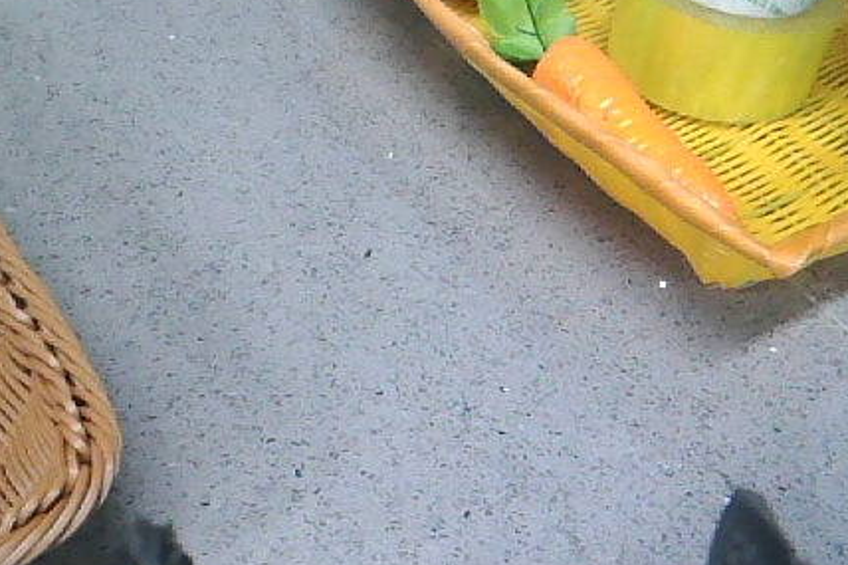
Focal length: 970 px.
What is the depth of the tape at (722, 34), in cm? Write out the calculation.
Actual size ≈ 10.7 cm
Edge pixels: (609, 38), (829, 38)
Size in the image = 829 - 609 = 220 px
Depth = focal length * actual size / size in the image = 970 * 10.7 / 220 = 47.2 cm
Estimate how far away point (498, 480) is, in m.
0.351
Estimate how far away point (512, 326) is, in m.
0.400
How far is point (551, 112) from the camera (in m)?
0.395
